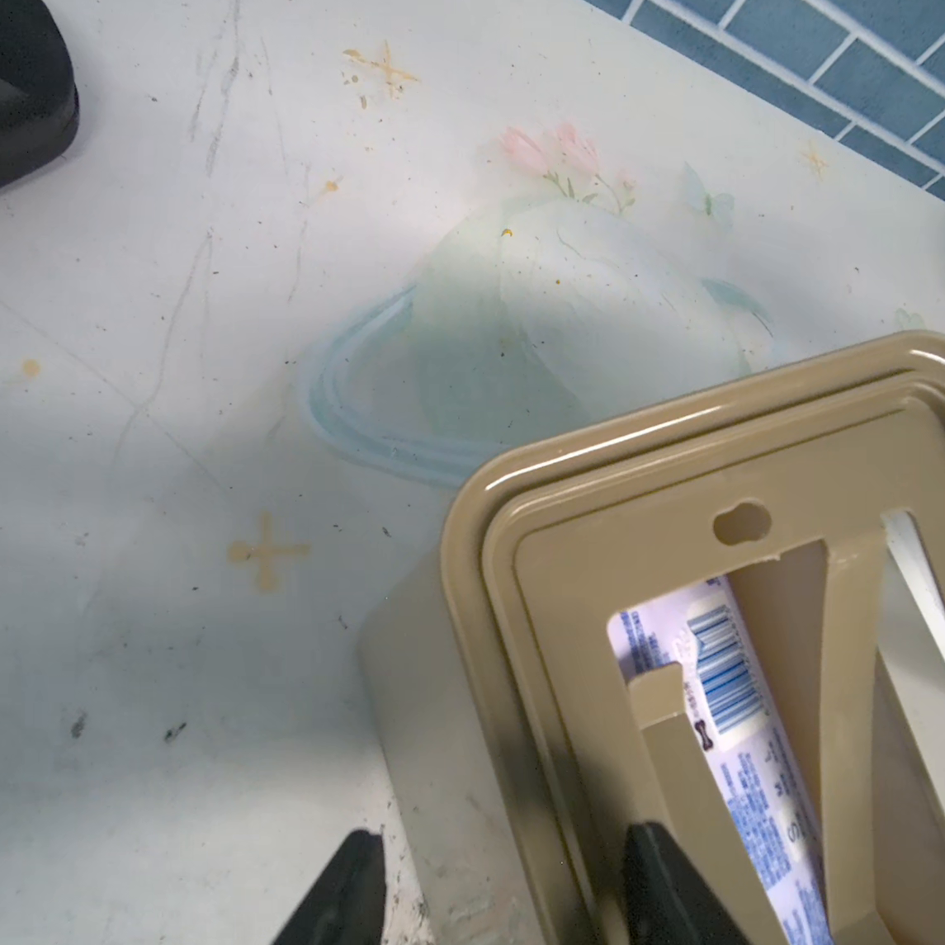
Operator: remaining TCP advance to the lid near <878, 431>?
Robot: Roughly 50 millimetres.
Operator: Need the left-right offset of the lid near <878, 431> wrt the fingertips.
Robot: 79 millimetres right.
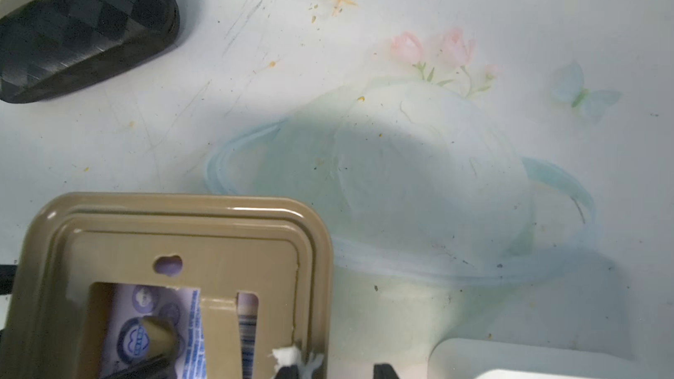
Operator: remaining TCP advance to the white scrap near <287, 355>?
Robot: Roughly 13 millimetres.
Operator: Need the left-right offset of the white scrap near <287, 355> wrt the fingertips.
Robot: 17 millimetres left.
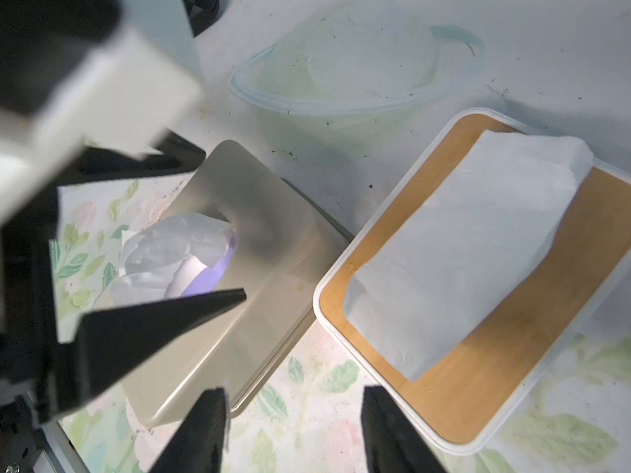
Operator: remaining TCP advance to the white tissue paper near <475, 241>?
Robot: Roughly 75 millimetres.
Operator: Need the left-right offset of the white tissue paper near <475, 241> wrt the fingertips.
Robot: 92 millimetres right.
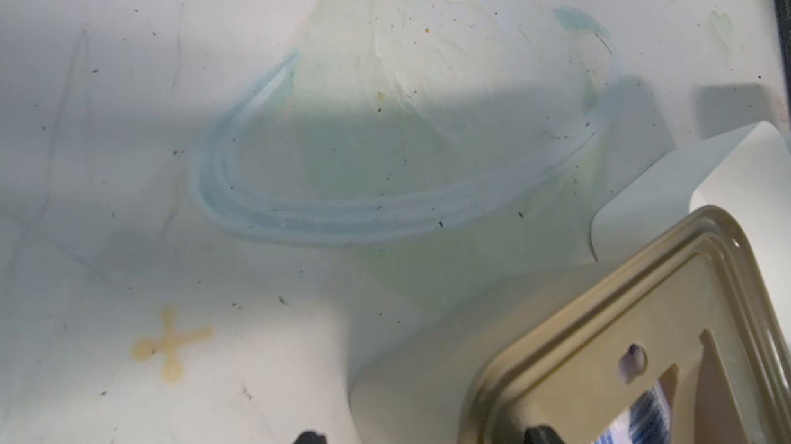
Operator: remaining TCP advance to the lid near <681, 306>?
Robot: Roughly 35 millimetres.
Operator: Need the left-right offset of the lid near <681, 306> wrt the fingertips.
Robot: 74 millimetres right.
